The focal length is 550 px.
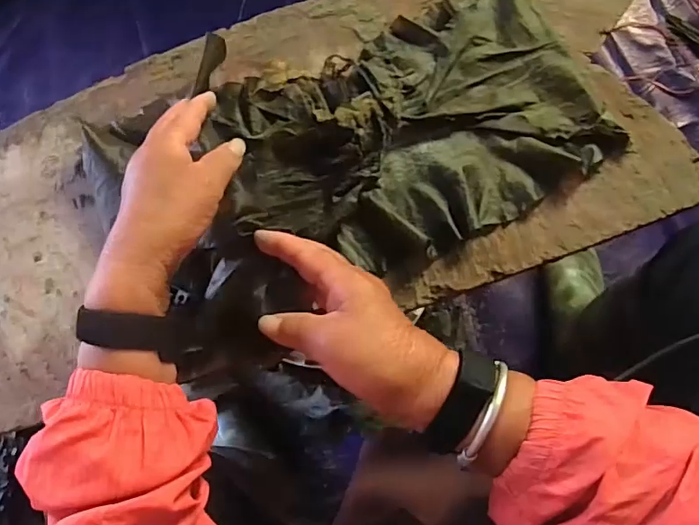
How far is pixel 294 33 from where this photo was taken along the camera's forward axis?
0.471 m

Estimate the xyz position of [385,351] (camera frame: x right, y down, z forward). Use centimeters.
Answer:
(2.1, 4.9, 30.5)

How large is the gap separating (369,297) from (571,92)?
0.270 metres

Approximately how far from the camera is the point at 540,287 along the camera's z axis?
795 millimetres

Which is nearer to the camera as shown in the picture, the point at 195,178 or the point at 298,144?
the point at 195,178

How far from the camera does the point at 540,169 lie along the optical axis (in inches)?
17.02

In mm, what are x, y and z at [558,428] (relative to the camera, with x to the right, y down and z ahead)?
(122, 91, 290)

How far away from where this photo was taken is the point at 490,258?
41.8cm

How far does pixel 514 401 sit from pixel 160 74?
40.5 cm

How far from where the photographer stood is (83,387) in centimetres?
27.9

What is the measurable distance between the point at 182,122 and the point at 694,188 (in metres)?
0.433

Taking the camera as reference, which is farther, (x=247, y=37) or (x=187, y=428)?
(x=247, y=37)

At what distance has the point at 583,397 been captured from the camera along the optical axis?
11.76 inches

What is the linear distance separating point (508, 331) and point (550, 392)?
19.82 inches

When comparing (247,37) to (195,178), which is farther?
(247,37)

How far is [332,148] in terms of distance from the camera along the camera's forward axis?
0.432 metres

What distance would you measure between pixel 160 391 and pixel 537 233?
0.302 m

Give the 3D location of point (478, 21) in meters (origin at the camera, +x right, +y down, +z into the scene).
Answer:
(0.123, -0.217, 0.461)

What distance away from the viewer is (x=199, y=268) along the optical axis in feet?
1.340

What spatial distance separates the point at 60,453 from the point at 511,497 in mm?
266

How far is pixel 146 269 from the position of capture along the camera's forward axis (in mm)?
300
